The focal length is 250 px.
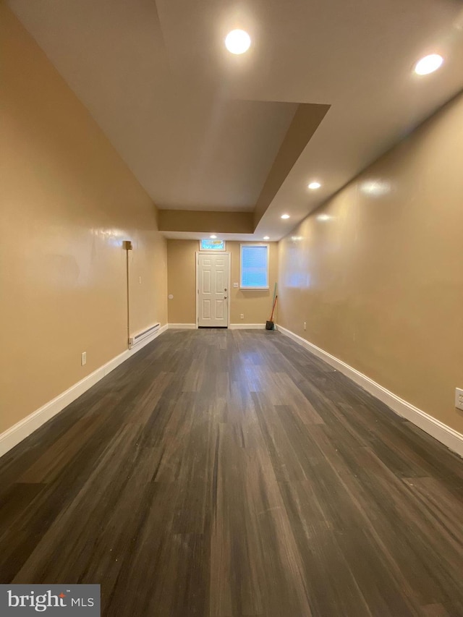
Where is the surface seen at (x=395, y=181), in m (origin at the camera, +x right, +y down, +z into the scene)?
(1.40, -1.08, 2.09)

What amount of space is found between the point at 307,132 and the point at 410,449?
8.21 feet

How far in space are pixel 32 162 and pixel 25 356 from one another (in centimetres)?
129

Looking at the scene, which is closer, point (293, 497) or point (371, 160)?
point (293, 497)

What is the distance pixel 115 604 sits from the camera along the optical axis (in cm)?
75

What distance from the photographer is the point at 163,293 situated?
598 centimetres

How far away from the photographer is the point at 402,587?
2.64ft

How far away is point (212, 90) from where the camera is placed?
1.82 meters

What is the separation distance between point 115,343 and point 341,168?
3.27 meters

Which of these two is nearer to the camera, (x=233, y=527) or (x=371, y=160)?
(x=233, y=527)

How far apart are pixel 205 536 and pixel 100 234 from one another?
2.73 m

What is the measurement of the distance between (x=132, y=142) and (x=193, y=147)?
2.30ft

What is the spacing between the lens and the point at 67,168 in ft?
6.67

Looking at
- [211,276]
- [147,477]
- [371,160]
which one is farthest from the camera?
[211,276]

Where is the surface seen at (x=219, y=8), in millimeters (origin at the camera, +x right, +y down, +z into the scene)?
(-55, -1395, 1142)

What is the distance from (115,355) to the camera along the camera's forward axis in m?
3.08

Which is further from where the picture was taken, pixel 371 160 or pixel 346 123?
pixel 371 160

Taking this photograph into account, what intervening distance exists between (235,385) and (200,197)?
11.9ft

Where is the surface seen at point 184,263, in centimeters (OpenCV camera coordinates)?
(-121, -115, 630)

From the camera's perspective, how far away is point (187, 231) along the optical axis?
213 inches

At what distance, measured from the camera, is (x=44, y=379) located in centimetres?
179

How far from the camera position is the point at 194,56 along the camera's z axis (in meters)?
1.38

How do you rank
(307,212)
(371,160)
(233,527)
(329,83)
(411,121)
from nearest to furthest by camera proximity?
(233,527) → (329,83) → (411,121) → (371,160) → (307,212)
